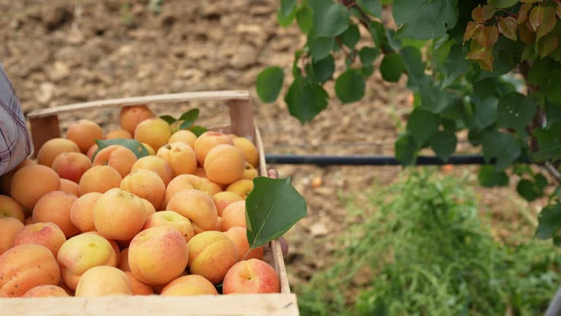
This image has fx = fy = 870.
> how much further back is pixel (355, 77) compared to the blushed apricot seen at (33, 186)
Answer in inches. Reply in plain English.
Pixel (355, 77) is 11.2 in farther back.
> What's the distance from my viewpoint to the wooden plank edge seen at (143, 101)? Answer in inches. Reply in plain English.
About 41.4 in.
> what is distance of the green leaf seen at (272, 210) to the camera
Answer in inches. Reply in plain English.
Depth: 31.3 in.
> Let me know the depth of pixel (74, 263). Answer in inches. Reply in plain English.
Pixel (74, 263) sits about 29.9 in away.
> How far off is the apricot seen at (158, 255) from whoever took this picture? Answer in inches. Reply in plain English.
Close to 29.4 in.
